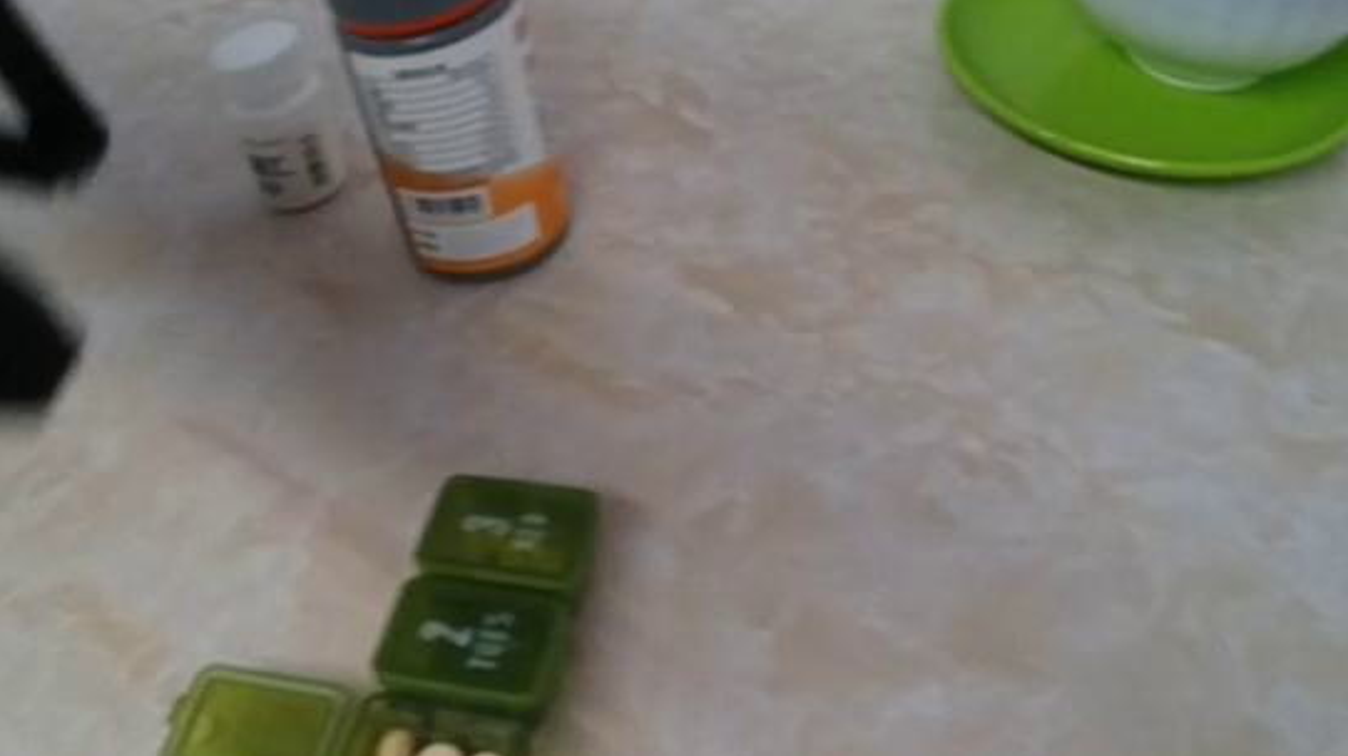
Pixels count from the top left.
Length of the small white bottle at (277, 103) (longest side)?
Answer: I'd guess 0.063 meters.
